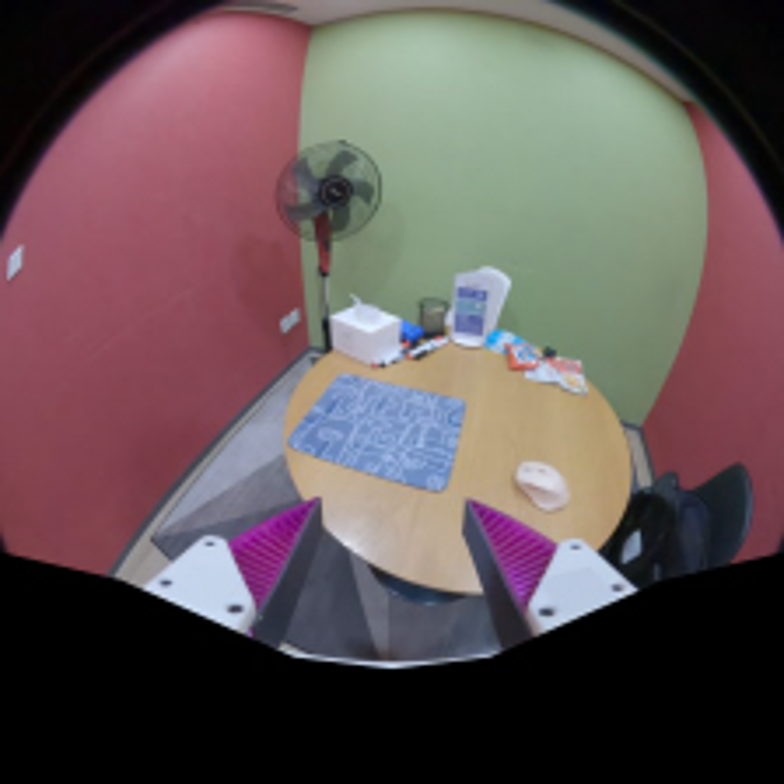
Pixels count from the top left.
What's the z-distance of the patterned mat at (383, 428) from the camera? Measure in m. 0.591 m.
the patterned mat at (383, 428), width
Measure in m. 0.294 m.
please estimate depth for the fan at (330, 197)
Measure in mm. 985 mm.
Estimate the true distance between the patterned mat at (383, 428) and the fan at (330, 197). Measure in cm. 92.8 cm.
